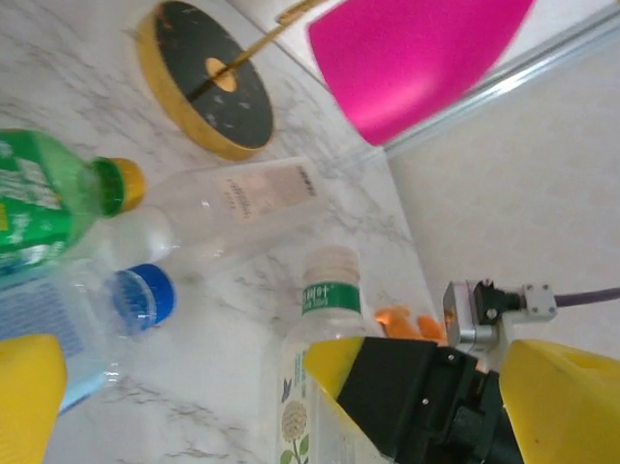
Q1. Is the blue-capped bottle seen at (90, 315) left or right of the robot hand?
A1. Left

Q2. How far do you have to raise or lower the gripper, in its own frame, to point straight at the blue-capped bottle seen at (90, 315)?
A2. 42 millimetres down

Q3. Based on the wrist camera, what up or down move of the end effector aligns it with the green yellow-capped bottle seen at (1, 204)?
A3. 3 millimetres up

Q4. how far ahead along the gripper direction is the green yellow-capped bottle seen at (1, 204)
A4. 67 millimetres

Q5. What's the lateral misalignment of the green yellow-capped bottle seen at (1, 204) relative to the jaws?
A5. 100 millimetres left

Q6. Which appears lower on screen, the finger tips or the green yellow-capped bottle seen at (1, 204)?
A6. The finger tips

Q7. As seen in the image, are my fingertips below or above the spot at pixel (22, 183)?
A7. Below

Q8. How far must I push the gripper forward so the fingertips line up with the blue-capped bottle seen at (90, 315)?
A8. 60 millimetres

